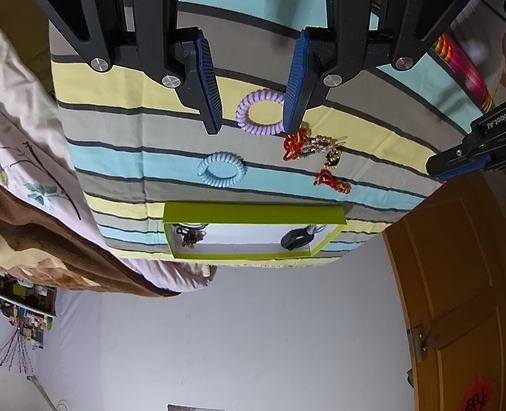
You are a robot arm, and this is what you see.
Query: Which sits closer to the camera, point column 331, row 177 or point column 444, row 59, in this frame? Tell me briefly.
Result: point column 444, row 59
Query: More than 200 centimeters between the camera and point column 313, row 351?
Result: No
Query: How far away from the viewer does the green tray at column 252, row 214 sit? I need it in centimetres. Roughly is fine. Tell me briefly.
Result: 34 centimeters from the camera.
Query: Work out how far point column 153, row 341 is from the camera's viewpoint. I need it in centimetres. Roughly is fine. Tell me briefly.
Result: I'd estimate 134 centimeters.
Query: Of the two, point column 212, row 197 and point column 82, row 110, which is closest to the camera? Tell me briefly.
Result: It's point column 82, row 110.
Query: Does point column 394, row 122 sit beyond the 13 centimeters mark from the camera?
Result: Yes
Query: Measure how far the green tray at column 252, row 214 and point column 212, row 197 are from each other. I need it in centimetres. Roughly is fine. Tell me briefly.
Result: Approximately 6 centimeters.
